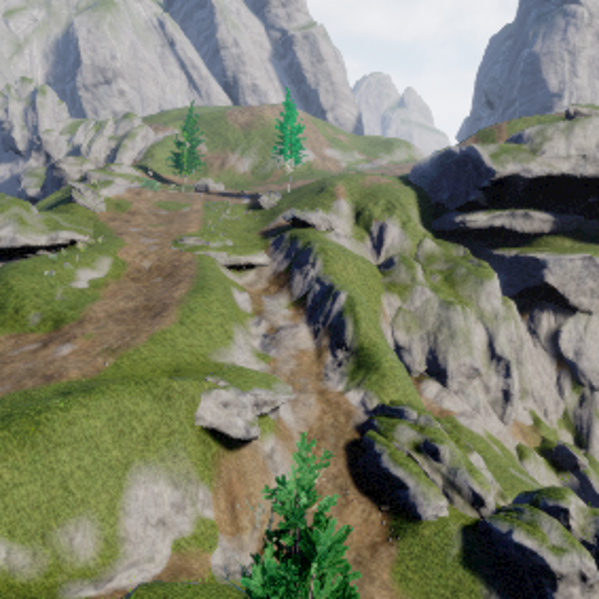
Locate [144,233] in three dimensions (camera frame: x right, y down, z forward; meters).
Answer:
(-13.12, -5.54, 60.43)

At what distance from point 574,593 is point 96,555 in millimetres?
20991

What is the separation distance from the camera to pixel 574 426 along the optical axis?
5910 cm

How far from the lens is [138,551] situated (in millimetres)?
30642

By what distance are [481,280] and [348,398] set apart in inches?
904

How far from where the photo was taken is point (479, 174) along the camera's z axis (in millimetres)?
64329

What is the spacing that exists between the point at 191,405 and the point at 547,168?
143ft

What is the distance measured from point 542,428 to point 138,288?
35.1 metres

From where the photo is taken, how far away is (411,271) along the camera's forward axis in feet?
193

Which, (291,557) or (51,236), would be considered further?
(51,236)

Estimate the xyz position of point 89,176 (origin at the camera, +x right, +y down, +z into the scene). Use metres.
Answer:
(-21.78, -12.77, 74.58)

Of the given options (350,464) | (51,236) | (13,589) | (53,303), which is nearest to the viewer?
(13,589)

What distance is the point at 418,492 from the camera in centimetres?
3368

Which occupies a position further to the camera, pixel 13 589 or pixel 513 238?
pixel 513 238

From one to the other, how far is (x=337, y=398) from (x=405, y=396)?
4518 mm

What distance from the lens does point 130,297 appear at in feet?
157

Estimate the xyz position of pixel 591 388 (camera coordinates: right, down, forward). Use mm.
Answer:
(27110, 8273, 60133)

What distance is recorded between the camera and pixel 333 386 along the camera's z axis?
4311 cm

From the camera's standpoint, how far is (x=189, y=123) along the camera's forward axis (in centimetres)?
8081

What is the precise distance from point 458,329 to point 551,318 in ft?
45.3

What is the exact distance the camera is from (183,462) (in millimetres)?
33371

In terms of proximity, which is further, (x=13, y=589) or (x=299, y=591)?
(x=13, y=589)

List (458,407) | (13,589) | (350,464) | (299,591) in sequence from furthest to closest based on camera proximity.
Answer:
(458,407), (350,464), (13,589), (299,591)
